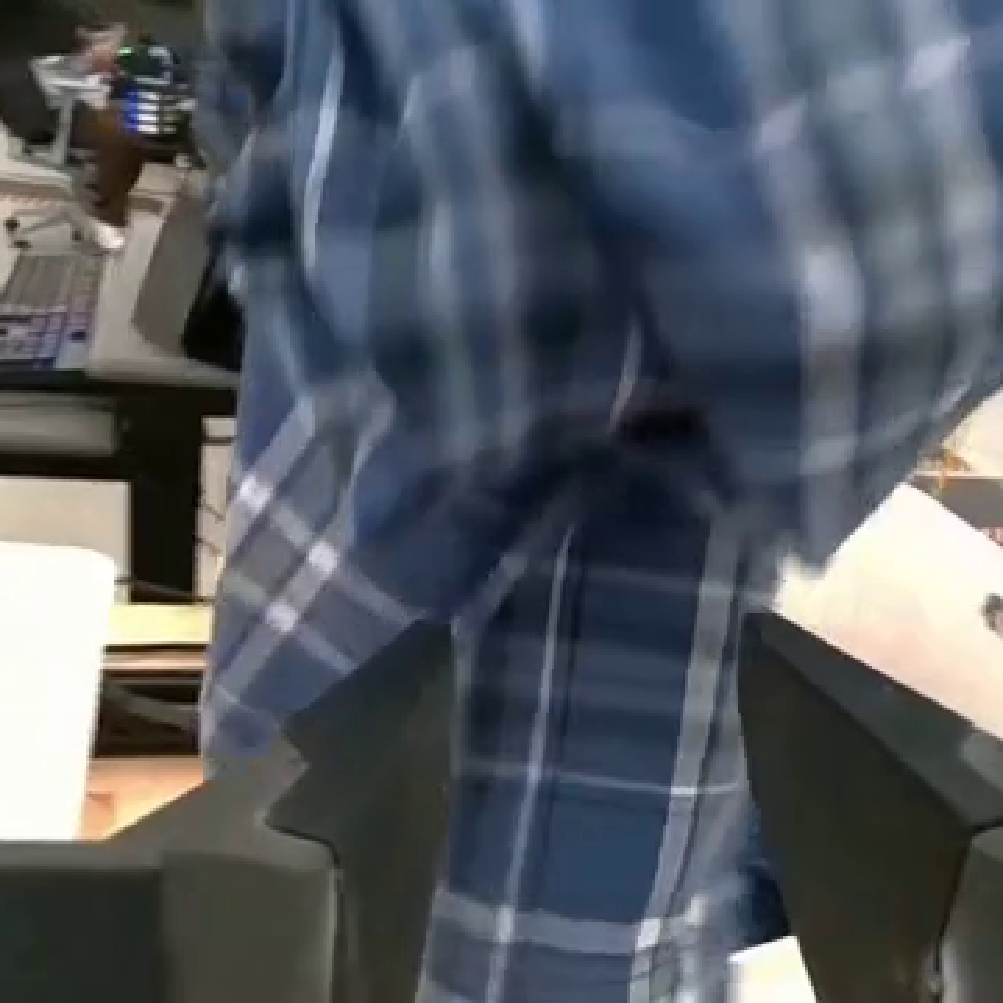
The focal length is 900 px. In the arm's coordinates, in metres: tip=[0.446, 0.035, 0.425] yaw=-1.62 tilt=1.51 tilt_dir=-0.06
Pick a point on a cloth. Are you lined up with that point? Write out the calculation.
Cloth: pixel (539, 268)
Where the gripper would land, going straight down: (590, 657)
Offset right in the image ~ -0.014 m
Offset up in the image ~ 0.003 m
Image right, in the arm's axes = (cos(yaw), sin(yaw)) = (cos(-1.62), sin(-1.62)) = (-0.049, -0.999)
Image up, in the arm's axes = (-sin(yaw), cos(yaw)) = (0.999, -0.049)
Move = offset right * image right + offset up * image up = -0.014 * (-0.049, -0.999) + 0.003 * (0.999, -0.049) = (0.004, 0.014) m
Target = tip + move = (0.446, 0.035) + (0.004, 0.014) = (0.450, 0.049) m
Length of the move = sqrt(0.004**2 + 0.014**2) = 0.015 m
Lined up (within 0.02 m)? 0.015 < 0.02, so yes
